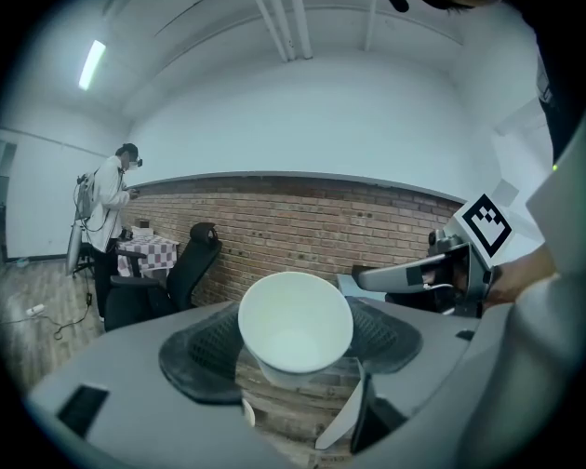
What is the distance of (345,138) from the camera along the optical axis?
805mm

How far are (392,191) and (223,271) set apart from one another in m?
1.519

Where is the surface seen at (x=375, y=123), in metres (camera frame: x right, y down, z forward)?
(0.586, -0.792, 0.753)

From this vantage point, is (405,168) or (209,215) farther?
(209,215)

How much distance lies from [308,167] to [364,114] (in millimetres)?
608

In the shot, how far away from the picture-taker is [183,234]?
4.139ft

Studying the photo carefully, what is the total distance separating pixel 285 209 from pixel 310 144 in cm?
49.8

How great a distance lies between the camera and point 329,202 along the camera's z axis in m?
0.972

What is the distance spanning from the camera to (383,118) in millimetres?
735

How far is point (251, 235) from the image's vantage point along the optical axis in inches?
43.24

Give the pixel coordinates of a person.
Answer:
[108,196]

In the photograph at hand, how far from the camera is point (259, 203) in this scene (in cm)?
108.0

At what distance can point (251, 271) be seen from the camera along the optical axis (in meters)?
1.105

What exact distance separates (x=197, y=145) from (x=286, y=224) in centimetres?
116.1

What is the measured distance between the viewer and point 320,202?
986mm

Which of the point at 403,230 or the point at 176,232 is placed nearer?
the point at 403,230

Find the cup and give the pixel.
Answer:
[295,324]

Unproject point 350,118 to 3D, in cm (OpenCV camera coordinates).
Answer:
(40.8, -82.9, 78.8)
